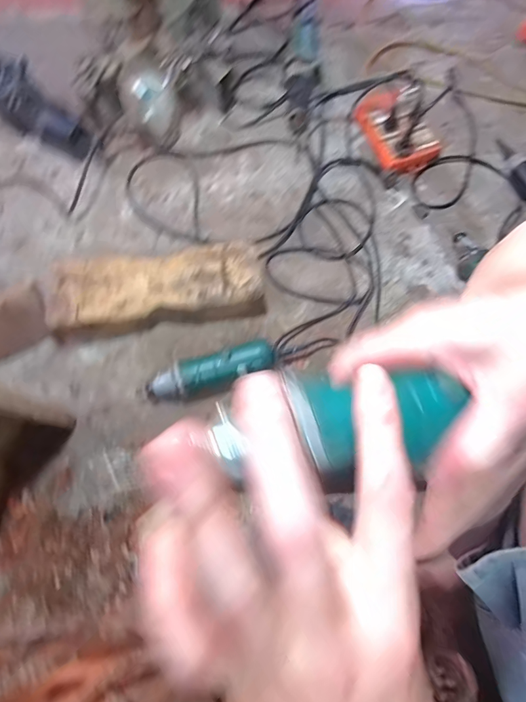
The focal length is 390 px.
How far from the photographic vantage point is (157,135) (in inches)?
30.18

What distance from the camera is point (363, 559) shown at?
132mm

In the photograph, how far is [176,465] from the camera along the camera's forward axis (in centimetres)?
10.9

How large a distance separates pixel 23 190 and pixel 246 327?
51.5cm

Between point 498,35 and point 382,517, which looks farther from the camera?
point 498,35

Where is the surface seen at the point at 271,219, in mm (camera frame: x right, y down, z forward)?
(15, -247, 742)

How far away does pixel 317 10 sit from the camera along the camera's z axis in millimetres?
846

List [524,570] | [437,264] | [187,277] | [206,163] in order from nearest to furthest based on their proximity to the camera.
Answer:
[524,570]
[187,277]
[437,264]
[206,163]

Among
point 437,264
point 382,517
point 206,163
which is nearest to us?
point 382,517

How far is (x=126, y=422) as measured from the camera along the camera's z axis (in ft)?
1.993

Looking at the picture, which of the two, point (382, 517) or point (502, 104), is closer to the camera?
point (382, 517)

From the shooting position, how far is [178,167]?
777mm

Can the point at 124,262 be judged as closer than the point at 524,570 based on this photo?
No

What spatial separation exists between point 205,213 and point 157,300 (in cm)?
22.9

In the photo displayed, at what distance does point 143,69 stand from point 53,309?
0.474 meters

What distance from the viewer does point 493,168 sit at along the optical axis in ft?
2.539

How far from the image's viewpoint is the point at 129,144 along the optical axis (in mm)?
805

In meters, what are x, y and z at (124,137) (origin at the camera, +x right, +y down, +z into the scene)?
(-0.281, -0.434, 0.803)

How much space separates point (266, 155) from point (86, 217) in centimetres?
36.6

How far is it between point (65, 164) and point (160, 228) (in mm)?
242

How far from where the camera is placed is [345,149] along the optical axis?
775 millimetres

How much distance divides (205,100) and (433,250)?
21.58 inches

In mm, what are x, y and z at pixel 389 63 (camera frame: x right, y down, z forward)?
(274, -624, 857)
